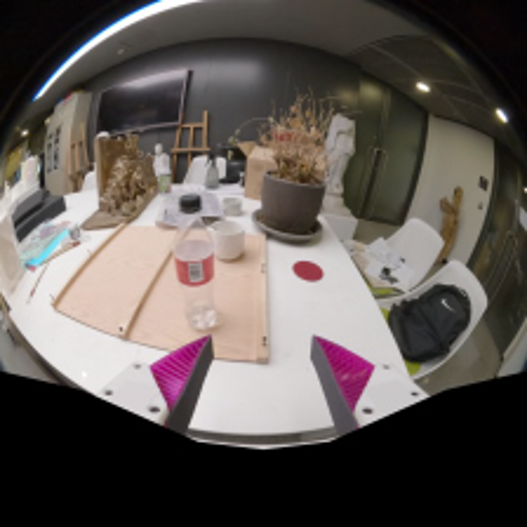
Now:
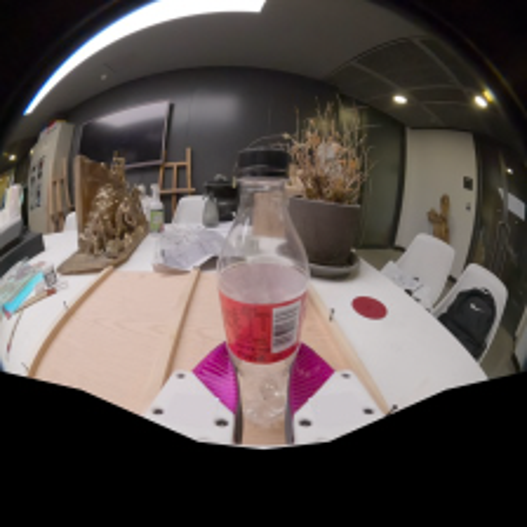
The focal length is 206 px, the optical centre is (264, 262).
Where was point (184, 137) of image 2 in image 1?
[202, 101]
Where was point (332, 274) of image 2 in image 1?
[288, 239]
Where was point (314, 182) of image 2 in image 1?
[284, 162]
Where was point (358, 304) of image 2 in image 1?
[298, 266]
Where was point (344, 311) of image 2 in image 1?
[283, 269]
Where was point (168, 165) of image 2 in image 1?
[185, 126]
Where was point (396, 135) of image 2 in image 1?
[418, 119]
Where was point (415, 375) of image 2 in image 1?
[314, 331]
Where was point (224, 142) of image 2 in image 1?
[241, 106]
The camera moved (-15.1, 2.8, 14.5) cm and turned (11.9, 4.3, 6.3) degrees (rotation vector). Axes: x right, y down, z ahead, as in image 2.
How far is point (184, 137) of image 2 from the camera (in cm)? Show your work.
Match in image 1: (202, 101)
Lens distortion: too large to triangulate
Depth: about 199.7 cm
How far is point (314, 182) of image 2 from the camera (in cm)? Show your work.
Match in image 1: (284, 162)
Lens distortion: too large to triangulate
Depth: about 54.0 cm
